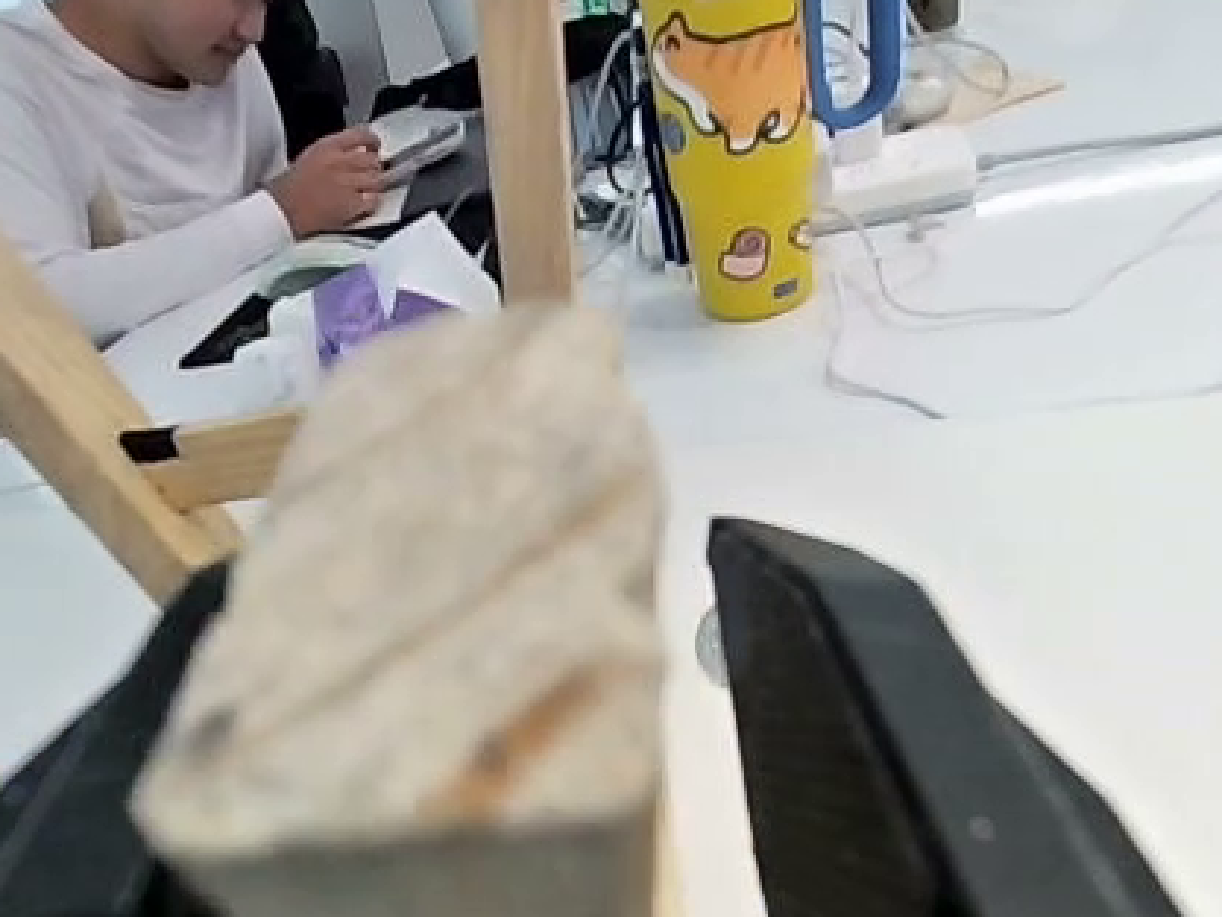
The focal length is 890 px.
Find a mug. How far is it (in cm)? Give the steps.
Pixel: (739, 95)
Edges: (661, 123), (898, 82)
Apparent size = √((898 - 661)² + (123 - 82)²) = 241 px
Real size ≈ 13.4 cm
Distance = focal length × real size / apparent size = 890 × 13.4 / 241 = 49.5 cm
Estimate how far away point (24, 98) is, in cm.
84.3
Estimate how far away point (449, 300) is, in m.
0.553
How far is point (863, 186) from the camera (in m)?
0.589
